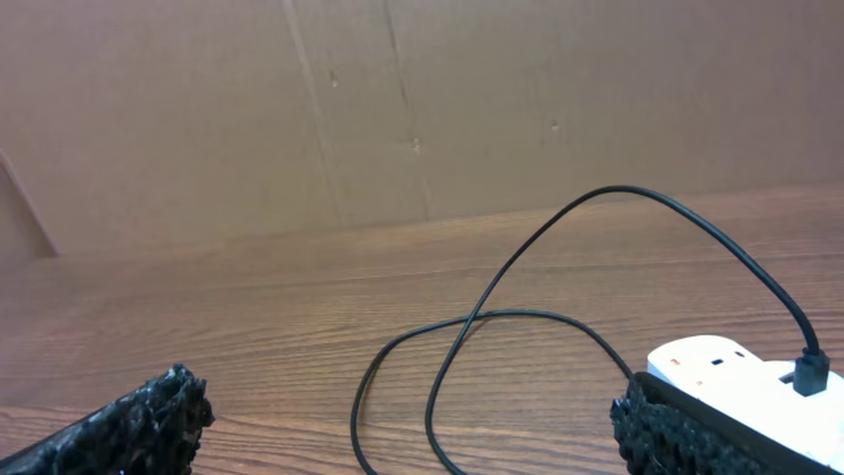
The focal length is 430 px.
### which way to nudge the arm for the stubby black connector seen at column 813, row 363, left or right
Right

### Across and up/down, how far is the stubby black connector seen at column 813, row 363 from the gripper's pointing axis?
Right by 0.204 m, down by 0.080 m

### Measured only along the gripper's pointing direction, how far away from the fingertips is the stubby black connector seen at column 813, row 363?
0.102 m

